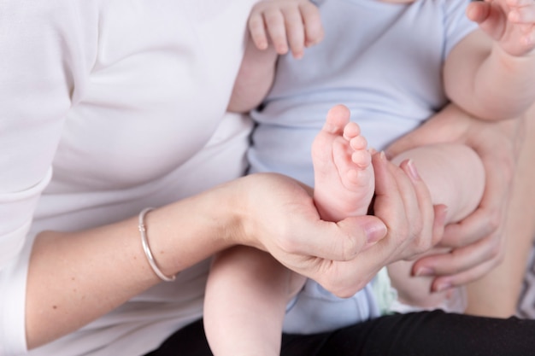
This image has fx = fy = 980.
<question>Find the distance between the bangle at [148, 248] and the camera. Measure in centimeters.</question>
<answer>79 centimeters</answer>
